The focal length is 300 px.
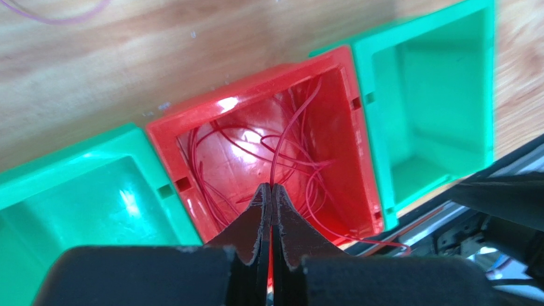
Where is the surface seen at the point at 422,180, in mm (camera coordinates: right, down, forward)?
(142, 26, 284)

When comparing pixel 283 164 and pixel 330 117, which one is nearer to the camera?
pixel 330 117

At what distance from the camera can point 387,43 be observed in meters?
0.179

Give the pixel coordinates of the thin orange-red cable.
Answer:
[250, 153]

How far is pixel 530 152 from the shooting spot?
43.2cm

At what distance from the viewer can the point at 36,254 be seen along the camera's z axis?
21.1 cm

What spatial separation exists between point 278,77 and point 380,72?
156mm

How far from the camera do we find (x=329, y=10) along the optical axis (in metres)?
0.245

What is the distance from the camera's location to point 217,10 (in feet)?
0.698

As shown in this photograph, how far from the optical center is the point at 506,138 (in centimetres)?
39.0

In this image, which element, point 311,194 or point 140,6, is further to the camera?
point 311,194

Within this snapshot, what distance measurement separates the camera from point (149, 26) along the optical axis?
0.199 m

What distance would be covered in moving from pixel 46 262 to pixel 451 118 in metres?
0.336

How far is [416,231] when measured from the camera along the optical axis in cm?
37.2

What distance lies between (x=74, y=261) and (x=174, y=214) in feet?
0.439

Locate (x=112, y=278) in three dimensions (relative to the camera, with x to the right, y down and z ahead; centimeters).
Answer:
(-1.6, 1.3, 3.1)

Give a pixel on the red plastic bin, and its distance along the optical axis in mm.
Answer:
(247, 94), 156 mm

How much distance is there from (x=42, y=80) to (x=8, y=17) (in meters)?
0.036

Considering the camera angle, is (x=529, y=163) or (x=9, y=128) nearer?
(x=9, y=128)
